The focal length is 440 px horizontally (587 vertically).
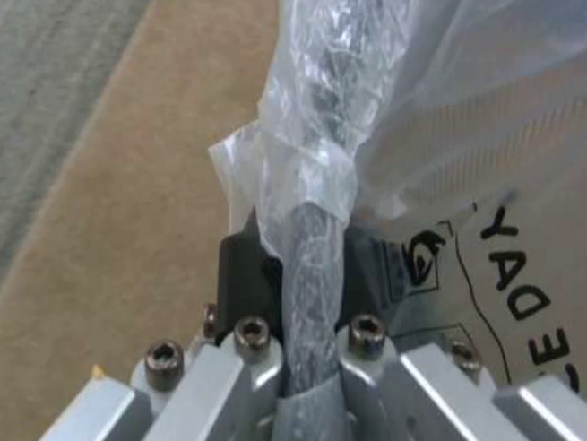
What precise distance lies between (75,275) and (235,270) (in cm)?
36.4

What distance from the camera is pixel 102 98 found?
0.511 meters

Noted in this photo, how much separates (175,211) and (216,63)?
0.178 meters

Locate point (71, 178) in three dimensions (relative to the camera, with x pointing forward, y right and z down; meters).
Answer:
(0.458, -0.244, -0.035)

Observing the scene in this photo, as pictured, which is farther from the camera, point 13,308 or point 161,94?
point 161,94

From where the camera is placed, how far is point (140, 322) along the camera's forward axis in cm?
41.1

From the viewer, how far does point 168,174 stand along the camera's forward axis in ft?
1.589

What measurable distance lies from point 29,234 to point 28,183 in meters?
0.053

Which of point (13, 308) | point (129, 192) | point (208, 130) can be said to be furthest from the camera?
point (208, 130)

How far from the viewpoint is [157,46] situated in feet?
1.836

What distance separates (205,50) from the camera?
570mm

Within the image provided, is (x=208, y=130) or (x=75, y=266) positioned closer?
(x=75, y=266)

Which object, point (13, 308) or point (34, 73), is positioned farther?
point (34, 73)

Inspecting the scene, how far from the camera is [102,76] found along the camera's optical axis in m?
0.528

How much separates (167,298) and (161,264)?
0.094ft

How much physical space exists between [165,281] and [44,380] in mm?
130

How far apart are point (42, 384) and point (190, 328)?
13.8 cm

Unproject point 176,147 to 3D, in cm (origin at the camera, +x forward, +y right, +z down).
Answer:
(50.1, -13.5, -6.4)

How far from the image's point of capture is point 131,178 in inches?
18.61

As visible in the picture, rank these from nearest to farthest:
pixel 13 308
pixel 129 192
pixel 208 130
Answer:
pixel 13 308, pixel 129 192, pixel 208 130

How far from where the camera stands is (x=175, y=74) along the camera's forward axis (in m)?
0.545

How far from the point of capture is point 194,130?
51.5 cm

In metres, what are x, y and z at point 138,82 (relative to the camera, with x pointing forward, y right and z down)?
(0.529, -0.192, -0.129)
